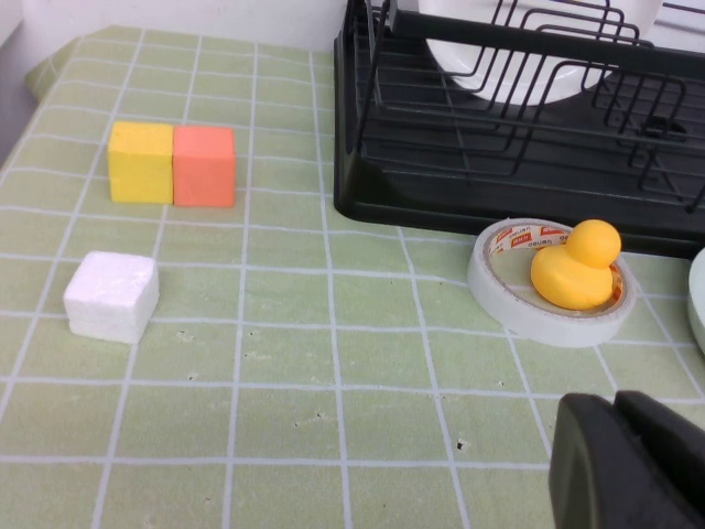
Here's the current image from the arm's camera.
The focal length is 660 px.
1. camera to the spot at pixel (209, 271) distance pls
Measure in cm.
38.4
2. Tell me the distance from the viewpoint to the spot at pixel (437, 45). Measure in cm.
57.0
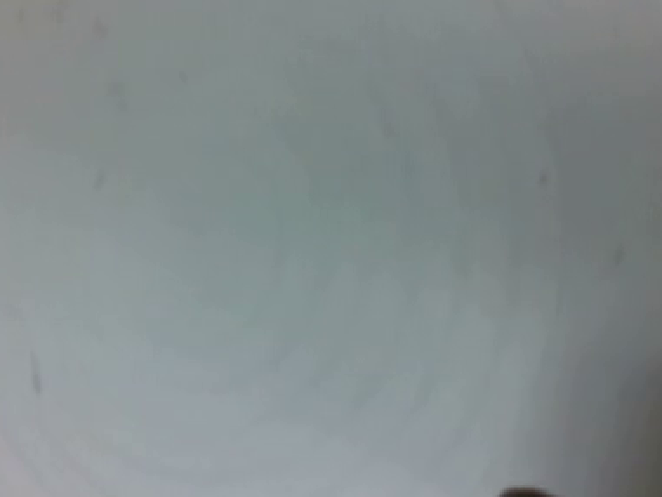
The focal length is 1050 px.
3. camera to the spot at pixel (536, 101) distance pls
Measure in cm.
14.8
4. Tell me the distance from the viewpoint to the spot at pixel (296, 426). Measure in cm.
15.9
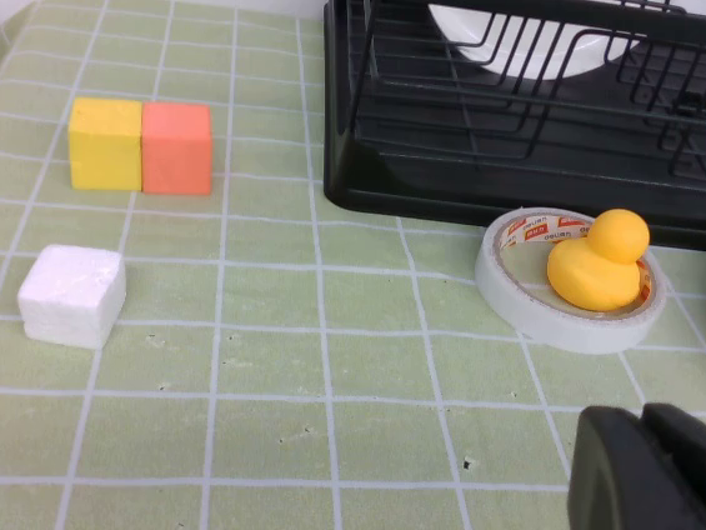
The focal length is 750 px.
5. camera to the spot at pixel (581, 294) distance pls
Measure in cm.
39.7
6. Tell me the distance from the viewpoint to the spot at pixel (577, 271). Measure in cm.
39.8
